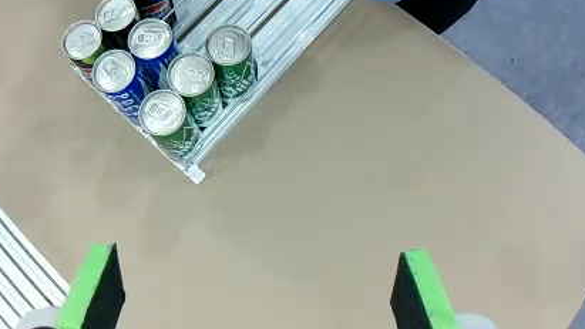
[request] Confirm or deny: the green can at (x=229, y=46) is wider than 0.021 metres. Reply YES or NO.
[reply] YES.
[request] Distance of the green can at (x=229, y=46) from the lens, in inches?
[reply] I'd estimate 22.0 inches.
